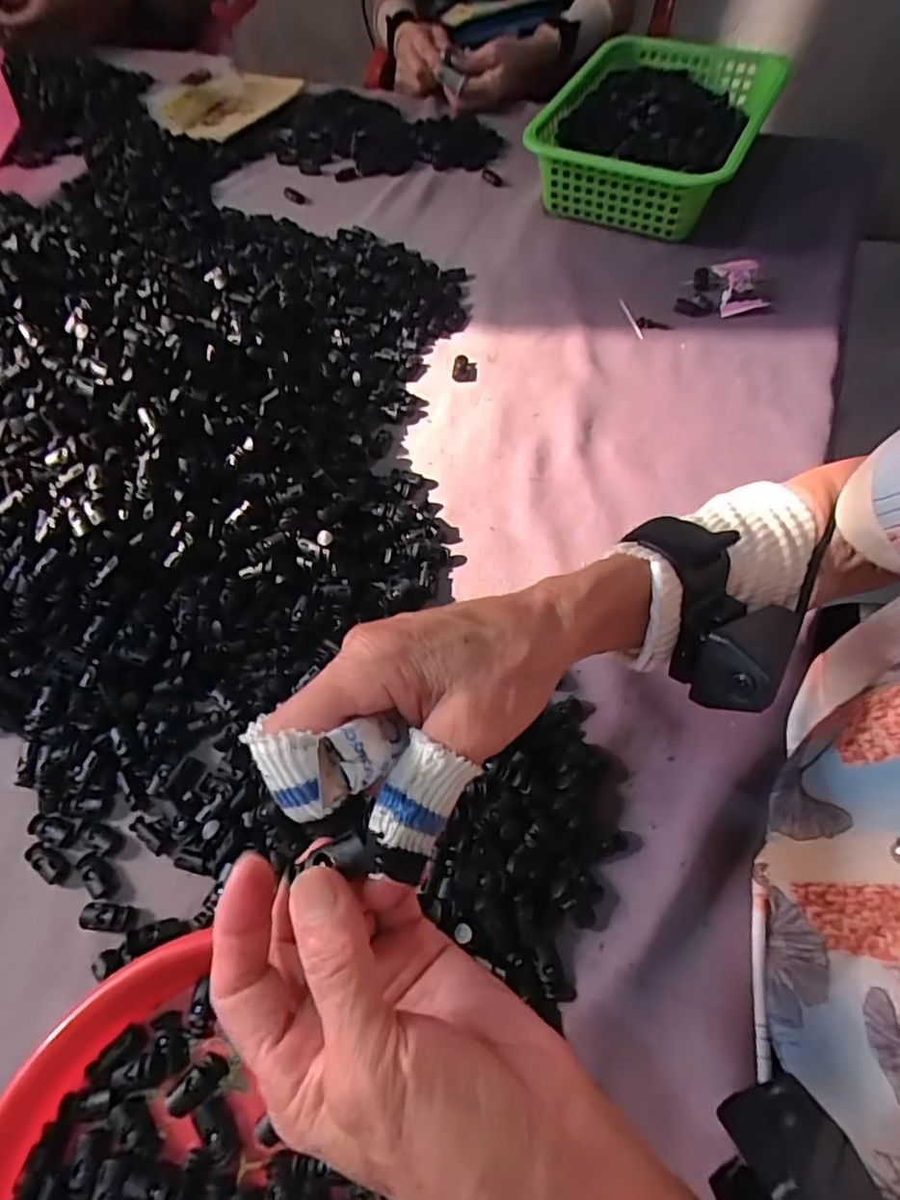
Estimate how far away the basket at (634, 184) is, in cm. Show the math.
Endpoints: (522, 136), (757, 136)
True span ≈ 27.0 cm
Span in pixels = 757 - 522 = 235 px
Focal length ≈ 580 px
Distance from the camera = focal length · true span / span in pixels = 580 · 27.0 / 235 = 66.6 cm
